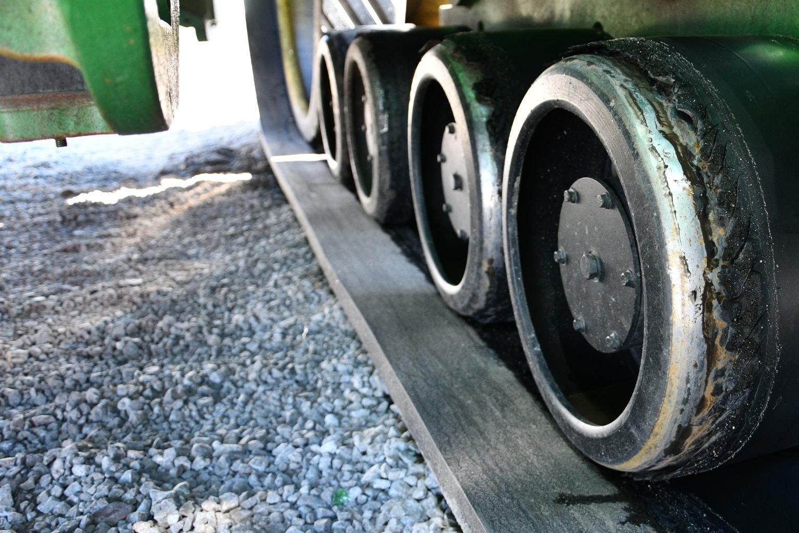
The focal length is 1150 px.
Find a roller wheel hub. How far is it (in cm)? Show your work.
Position in the image: (598, 265)
Edges: (585, 178), (613, 351)
Size in pixels = √((613 - 585)² + (351 - 178)²) = 175 px
Physical size ≈ 17.3 cm
Distance from the camera = focal length × physical size / size in pixels = 1150 × 17.3 / 175 = 113.7 cm
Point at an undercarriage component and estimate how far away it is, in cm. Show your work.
Position in the image: (709, 249)
Edges: (677, 38), (744, 455)
Size in pixels = √((744 - 677)² + (455 - 38)²) = 422 px
Physical size ≈ 35.0 cm
Distance from the camera = focal length × physical size / size in pixels = 1150 × 35.0 / 422 = 95.4 cm
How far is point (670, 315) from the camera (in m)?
0.919
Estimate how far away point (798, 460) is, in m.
1.145
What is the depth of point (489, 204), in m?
1.364
